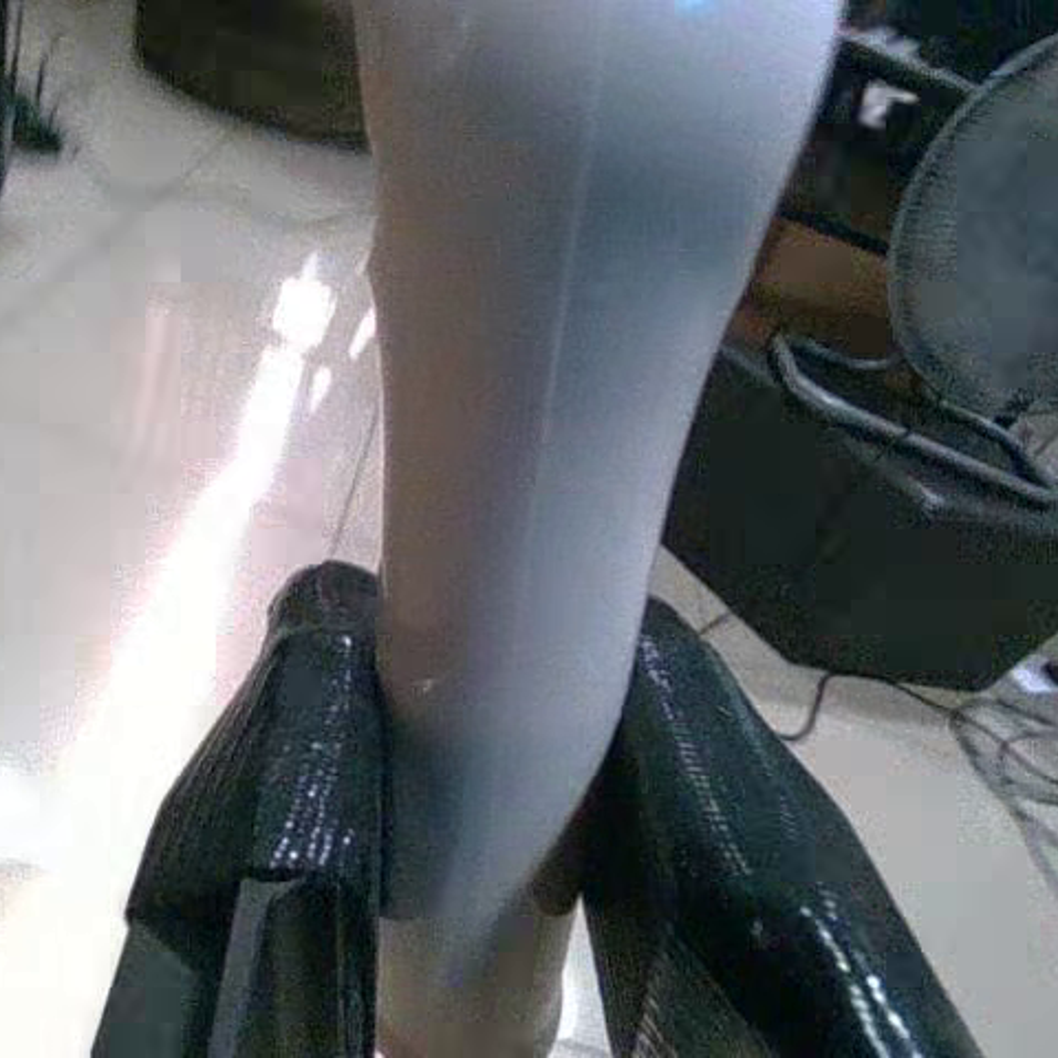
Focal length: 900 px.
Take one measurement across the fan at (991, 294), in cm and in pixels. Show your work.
True size ≈ 40.1 cm
Edge pixels: (991, 73), (991, 415)
Apparent size = 415 - 73 = 342 px
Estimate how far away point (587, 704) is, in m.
0.065
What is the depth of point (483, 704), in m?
0.064
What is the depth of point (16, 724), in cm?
75.7
